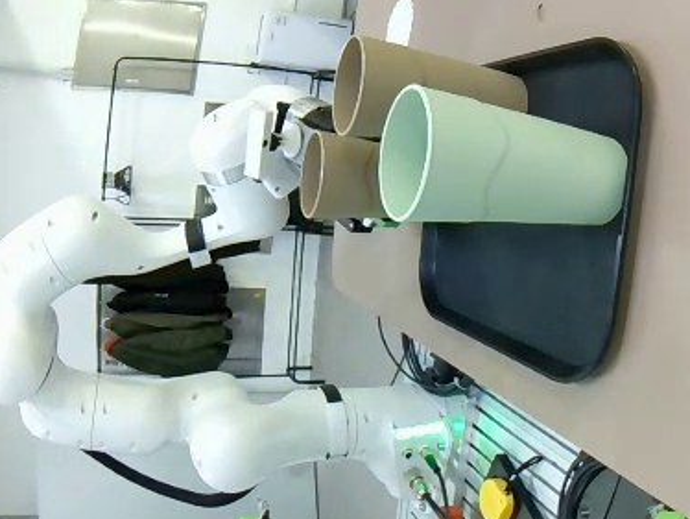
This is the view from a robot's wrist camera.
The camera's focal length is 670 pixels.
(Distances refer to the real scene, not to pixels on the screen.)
Pixel column 569, row 193 to pixel column 648, row 320, how far?
10.1 cm

Pixel column 144, row 364 closer than 730 cm to the lens? Return a boolean.
True

what depth is pixel column 76, row 311 at
420.0 cm

